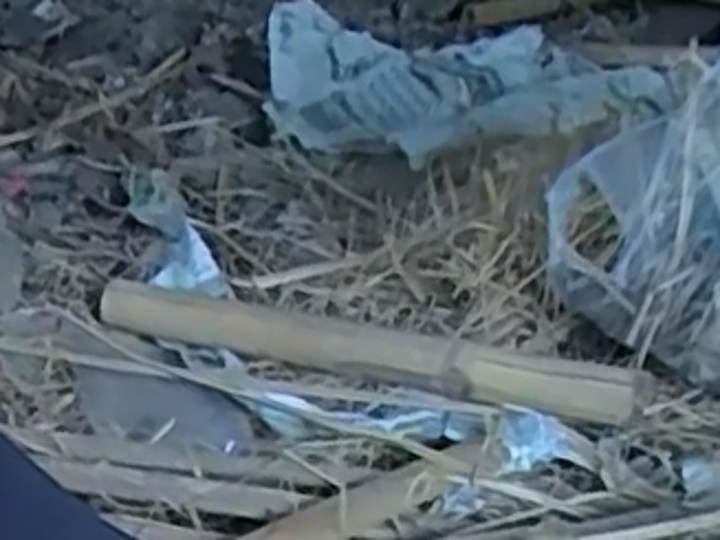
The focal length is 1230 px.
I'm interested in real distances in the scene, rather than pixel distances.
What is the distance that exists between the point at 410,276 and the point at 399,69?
1.563ft

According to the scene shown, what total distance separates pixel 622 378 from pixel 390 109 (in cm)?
69.1

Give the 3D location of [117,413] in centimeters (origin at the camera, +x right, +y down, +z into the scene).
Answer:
(-18.0, 10.7, 91.9)

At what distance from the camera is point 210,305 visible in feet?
3.40

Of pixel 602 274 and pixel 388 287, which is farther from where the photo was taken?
pixel 388 287

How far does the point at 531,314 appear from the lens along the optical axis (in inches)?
40.28

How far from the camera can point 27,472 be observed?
19.66 inches

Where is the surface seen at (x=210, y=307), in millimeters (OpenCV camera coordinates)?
(-125, 31, 1034)

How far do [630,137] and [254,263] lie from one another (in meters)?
0.39

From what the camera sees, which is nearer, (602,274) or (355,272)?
(602,274)

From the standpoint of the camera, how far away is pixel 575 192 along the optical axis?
0.96 meters

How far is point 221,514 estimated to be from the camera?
30.56 inches

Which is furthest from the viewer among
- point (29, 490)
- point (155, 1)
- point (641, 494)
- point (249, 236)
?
point (155, 1)

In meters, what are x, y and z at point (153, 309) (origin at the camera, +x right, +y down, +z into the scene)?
(-0.175, 0.034, 1.045)

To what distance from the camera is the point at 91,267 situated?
1.14 m

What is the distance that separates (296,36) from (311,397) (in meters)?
0.65

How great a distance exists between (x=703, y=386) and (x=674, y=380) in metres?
0.02

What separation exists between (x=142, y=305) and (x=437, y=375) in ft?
0.89

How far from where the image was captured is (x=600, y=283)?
93.6 centimetres

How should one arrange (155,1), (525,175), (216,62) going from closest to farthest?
1. (525,175)
2. (216,62)
3. (155,1)

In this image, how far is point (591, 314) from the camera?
98.3 centimetres

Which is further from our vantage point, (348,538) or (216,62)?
(216,62)

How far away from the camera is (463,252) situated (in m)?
1.01
